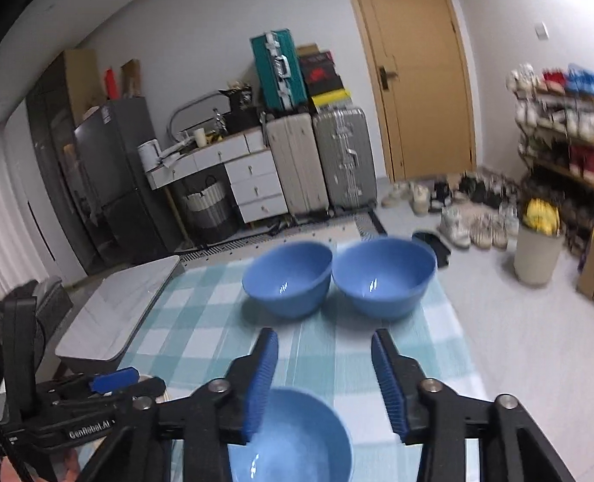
(1) What depth does the camera see the bin seen at (538, 248) at? Measure in inches.
Solution: 28.7 in
(2) From the camera, how far is the surface at (322, 163)? Measure in inches.
Solution: 68.0 in
(3) Can you tell me whether the surface at (237, 397) or the surface at (449, 186) is closer to the camera?
Solution: the surface at (237, 397)
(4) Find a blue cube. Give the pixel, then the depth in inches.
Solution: There isn't a blue cube in this view.
